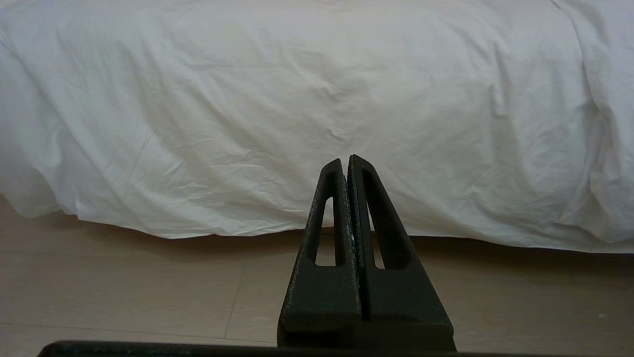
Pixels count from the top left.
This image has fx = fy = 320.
**Question:** Less than 1.4 m between the lens and the hanging duvet near x=317, y=99?
**Answer:** Yes.

**Question:** What's the distance from my viewpoint to the point at x=16, y=225?
**Answer:** 0.972 m.

**Question:** How far into the scene is the point at x=410, y=65, counting from the camera?
**Answer:** 0.554 m.

**Question:** Which is the more faraway one, the point at x=611, y=283 or the point at x=531, y=103?
**Answer:** The point at x=611, y=283.

**Question:** How far is the point at x=299, y=144 from me, looking through this camera?
**Answer:** 0.598 m.

